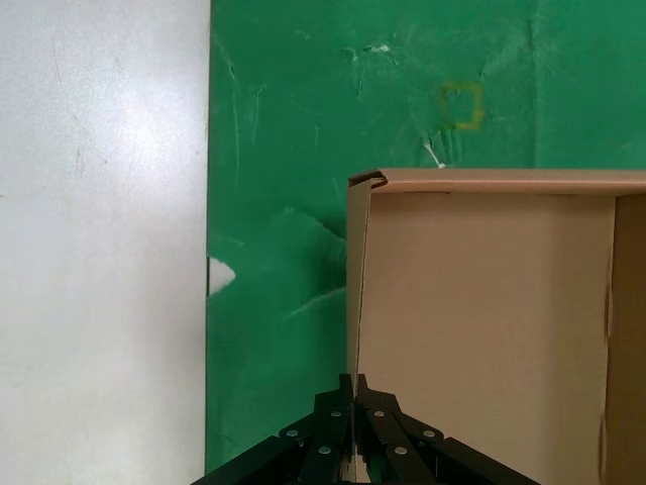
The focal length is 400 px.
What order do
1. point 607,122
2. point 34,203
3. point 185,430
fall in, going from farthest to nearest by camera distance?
point 607,122, point 185,430, point 34,203

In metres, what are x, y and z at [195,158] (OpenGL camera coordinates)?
(-0.082, 0.055, -0.250)

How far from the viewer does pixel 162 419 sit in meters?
0.249

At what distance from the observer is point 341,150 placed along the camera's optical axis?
28.1 centimetres

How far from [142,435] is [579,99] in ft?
1.441

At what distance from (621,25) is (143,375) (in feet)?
1.634

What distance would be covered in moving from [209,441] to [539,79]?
0.385 meters

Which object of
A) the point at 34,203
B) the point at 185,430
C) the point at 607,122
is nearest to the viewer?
the point at 34,203

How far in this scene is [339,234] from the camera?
28.2 centimetres

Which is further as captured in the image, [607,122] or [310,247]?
[607,122]

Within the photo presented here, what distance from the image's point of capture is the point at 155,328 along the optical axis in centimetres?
24.6

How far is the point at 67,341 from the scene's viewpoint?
0.231 m

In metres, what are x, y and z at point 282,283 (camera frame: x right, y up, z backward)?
(-0.029, -0.026, -0.270)

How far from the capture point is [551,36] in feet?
1.117

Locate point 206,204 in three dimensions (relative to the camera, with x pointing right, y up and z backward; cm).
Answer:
(-7.6, 2.6, -25.3)

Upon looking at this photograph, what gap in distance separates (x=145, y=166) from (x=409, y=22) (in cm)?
21.8

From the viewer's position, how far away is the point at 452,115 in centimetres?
31.0

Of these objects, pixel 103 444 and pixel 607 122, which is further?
pixel 607 122

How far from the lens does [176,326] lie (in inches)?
9.83

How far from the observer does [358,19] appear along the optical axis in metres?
0.283

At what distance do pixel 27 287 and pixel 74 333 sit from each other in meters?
0.037

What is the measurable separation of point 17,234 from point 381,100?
247mm
